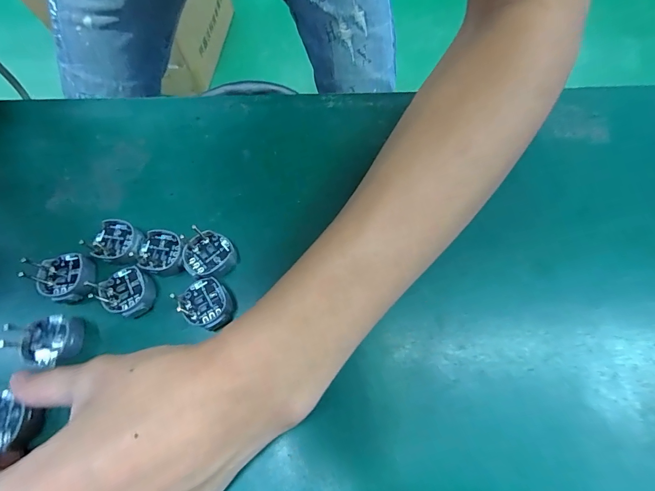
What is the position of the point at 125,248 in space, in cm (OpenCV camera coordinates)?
(-12.0, 0.2, 21.1)

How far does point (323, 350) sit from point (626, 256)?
198 mm

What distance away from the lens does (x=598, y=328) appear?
0.648 feet

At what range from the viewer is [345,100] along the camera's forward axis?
255mm

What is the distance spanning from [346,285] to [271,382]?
5.1 cm

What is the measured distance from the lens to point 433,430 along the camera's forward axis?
180mm

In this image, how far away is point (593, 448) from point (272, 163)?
0.775 ft

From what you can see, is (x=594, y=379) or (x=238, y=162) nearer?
(x=594, y=379)

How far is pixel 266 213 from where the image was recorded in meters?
0.227

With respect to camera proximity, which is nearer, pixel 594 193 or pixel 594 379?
pixel 594 379

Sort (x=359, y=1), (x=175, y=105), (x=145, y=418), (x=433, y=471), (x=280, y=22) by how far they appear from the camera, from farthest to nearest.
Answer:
(x=280, y=22) → (x=359, y=1) → (x=175, y=105) → (x=433, y=471) → (x=145, y=418)

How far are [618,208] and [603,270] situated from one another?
45 millimetres

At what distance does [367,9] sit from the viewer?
45.1cm

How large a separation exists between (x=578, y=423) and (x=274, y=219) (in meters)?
0.198

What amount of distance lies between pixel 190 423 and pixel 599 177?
0.271 metres

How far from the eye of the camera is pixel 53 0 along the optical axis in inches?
16.64

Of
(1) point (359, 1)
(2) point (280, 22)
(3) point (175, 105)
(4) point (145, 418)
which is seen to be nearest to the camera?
(4) point (145, 418)

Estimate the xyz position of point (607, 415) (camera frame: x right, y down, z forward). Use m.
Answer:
(0.142, 0.086, 0.180)

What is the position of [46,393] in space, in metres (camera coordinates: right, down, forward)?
(-0.135, 0.071, 0.170)

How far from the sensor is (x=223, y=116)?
25.3 centimetres

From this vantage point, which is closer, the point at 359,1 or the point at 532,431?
the point at 532,431

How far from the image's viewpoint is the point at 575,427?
179mm

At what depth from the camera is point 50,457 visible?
0.420 feet
